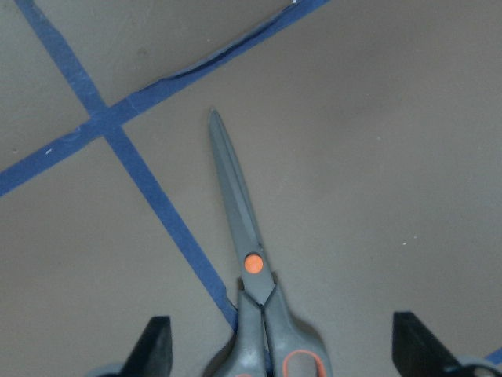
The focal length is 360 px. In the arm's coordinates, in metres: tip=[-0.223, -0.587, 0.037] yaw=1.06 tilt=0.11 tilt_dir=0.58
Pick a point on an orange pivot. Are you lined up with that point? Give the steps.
Orange pivot: pixel (253, 262)
Going straight down, the gripper lands at: (268, 287)
Gap right in the image ≈ -0.008 m
Gap up in the image ≈ 0.014 m
Image right, in the arm's axes = (cos(yaw), sin(yaw)) = (cos(1.06), sin(1.06)) = (0.489, 0.872)
Image up, in the arm's axes = (-sin(yaw), cos(yaw)) = (-0.872, 0.489)
Move = gap right × image right + gap up × image up = -0.008 × (0.489, 0.872) + 0.014 × (-0.872, 0.489) = (-0.016, 0.000) m
Goal = tip + move = (-0.223, -0.587) + (-0.016, 0.000) = (-0.239, -0.587) m
Distance to move = √((-0.016)² + 0.000²) = 0.016 m
Lined up (within 0.02 m)? 0.016 < 0.02, so yes
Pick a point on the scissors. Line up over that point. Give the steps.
Scissors: pixel (262, 302)
Going straight down, the gripper lands at: (268, 287)
Gap right in the image ≈ -0.004 m
Gap up in the image ≈ -0.009 m
Image right, in the arm's axes = (cos(yaw), sin(yaw)) = (cos(1.06), sin(1.06)) = (0.489, 0.872)
Image up, in the arm's axes = (-sin(yaw), cos(yaw)) = (-0.872, 0.489)
Move = gap right × image right + gap up × image up = -0.004 × (0.489, 0.872) + (-0.009) × (-0.872, 0.489) = (0.006, -0.008) m
Goal = tip + move = (-0.223, -0.587) + (0.006, -0.008) = (-0.217, -0.595) m
Distance to move = √(0.006² + (-0.008)²) = 0.010 m
Lined up before moving (within 0.02 m)? 0.010 < 0.02, so yes
